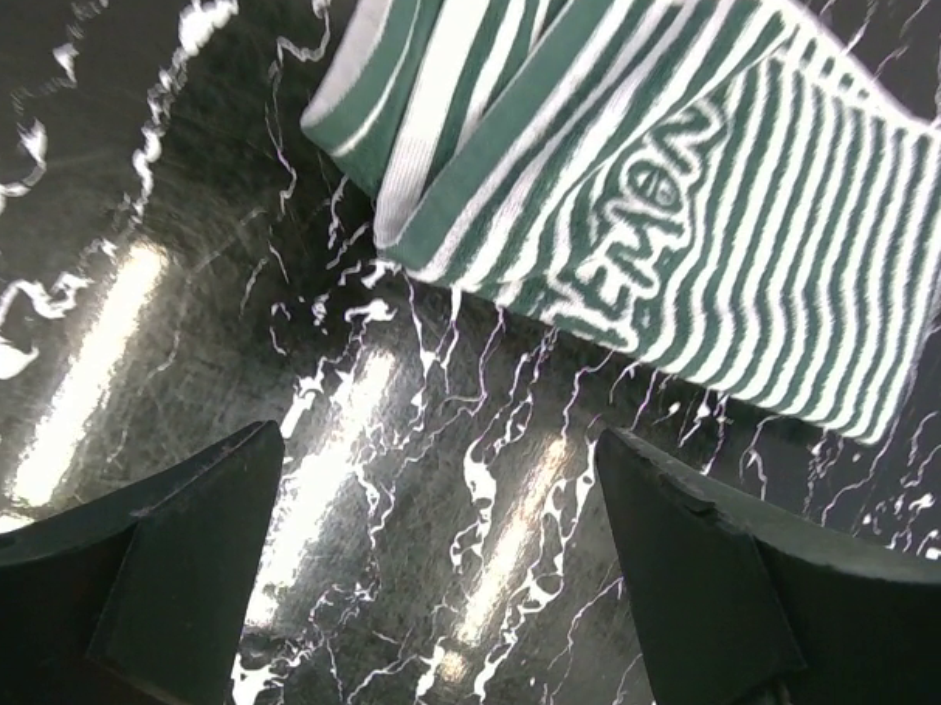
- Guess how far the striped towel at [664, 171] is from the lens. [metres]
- approximately 0.294 m
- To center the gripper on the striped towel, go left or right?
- right
